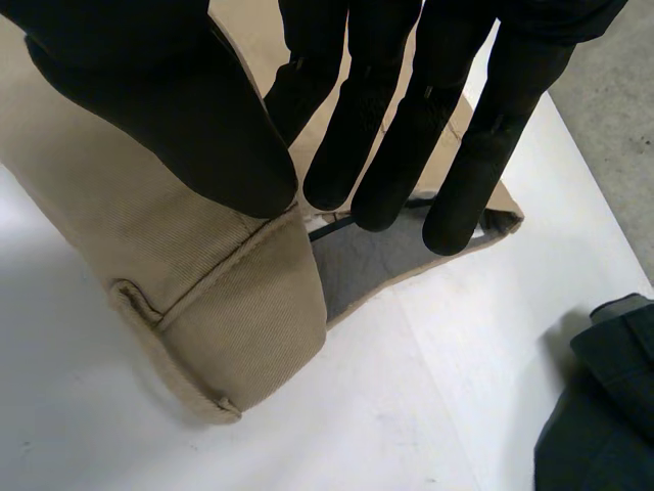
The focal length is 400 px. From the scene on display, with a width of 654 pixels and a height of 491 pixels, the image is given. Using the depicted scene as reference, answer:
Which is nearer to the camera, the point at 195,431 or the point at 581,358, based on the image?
the point at 195,431

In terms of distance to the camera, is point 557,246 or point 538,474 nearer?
point 538,474

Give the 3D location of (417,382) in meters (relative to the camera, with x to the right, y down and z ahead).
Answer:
(0.053, 0.080, 0.229)

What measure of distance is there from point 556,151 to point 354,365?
0.49 meters

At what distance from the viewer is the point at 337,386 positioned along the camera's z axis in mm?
195

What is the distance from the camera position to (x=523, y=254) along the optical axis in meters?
0.36

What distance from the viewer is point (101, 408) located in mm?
134

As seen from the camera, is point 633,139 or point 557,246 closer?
point 557,246

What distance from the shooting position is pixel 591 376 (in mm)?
315

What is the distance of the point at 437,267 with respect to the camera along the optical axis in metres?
0.28

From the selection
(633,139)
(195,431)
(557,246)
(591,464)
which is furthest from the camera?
(633,139)

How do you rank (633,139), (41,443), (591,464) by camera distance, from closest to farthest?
(41,443)
(591,464)
(633,139)

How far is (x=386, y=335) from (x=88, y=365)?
0.15 meters

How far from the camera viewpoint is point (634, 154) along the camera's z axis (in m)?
0.58

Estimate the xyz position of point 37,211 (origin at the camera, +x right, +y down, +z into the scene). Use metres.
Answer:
(-0.104, -0.011, 0.145)

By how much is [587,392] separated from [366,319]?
20.2 centimetres

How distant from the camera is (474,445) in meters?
0.24

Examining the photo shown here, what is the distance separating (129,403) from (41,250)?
0.06m

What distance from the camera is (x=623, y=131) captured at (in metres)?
0.58

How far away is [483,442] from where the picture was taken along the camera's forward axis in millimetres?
243

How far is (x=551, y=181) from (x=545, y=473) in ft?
1.13

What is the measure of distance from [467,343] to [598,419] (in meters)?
0.11

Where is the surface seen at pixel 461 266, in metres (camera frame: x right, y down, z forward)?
(0.102, 0.018, 0.298)
